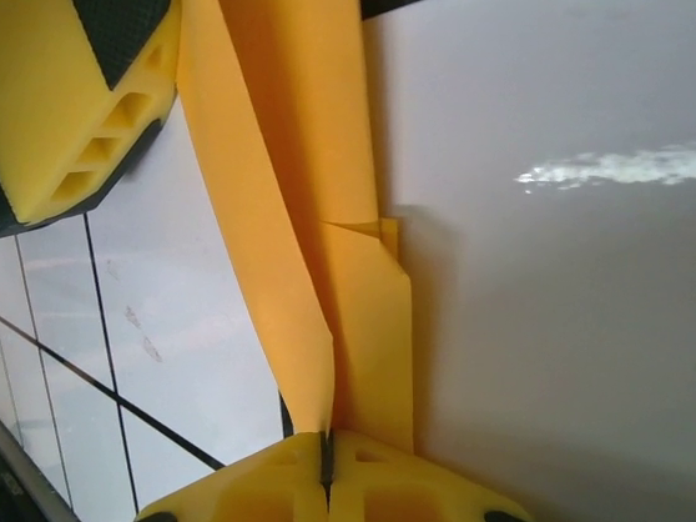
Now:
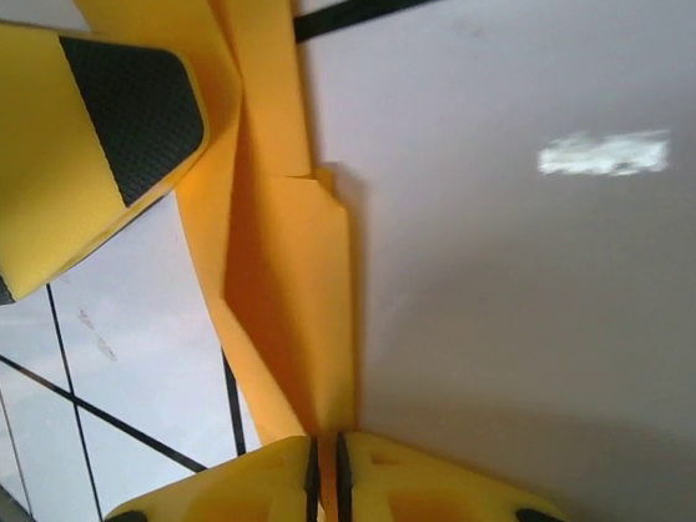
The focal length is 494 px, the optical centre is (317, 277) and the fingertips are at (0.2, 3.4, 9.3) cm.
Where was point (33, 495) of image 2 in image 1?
[74, 489]
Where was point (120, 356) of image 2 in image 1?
[165, 357]
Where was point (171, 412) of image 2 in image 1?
[216, 418]
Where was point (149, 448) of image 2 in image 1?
[190, 455]
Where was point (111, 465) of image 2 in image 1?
[152, 467]
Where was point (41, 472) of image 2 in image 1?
[83, 468]
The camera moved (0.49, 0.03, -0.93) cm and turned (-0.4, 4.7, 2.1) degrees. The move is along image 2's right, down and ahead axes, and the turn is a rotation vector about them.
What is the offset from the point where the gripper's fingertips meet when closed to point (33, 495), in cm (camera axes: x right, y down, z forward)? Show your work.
Same point in image 1: (74, 489)
Lens distortion: small
Without the rotation = (74, 489) rotated by (0.4, -4.7, -2.1) degrees = (31, 504)
Parallax in y = 504 - 495 = 9 px, too small to triangulate
Depth by eye ≈ 26.3 cm
Right of the camera ≈ -15.3 cm
Down from the camera ≈ 11.7 cm
Offset = (right, down, depth) - fingertips = (-15.3, 11.7, 26.3) - (0.2, 3.4, 9.3) = (-15.5, 8.3, 17.0) cm
Between the fingers? no
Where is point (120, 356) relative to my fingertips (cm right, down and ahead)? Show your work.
Same point in image 1: (165, 357)
Lens distortion: small
Without the rotation = (165, 357) rotated by (0.4, -4.7, -2.1) degrees = (123, 362)
Parallax in y = 362 - 356 = 6 px, too small to triangulate
Depth by eye ≈ 15.2 cm
Right of the camera = (x - centre x) * depth / focal length = (120 - 317) * 15.2 / 494 = -6.1 cm
Down from the camera = (y - centre y) * depth / focal length = (356 - 277) * 15.2 / 494 = 2.4 cm
Offset = (right, down, depth) - fingertips = (-6.1, 2.4, 15.2) - (0.2, 3.4, 9.3) = (-6.3, -1.0, 5.9) cm
Between the fingers? no
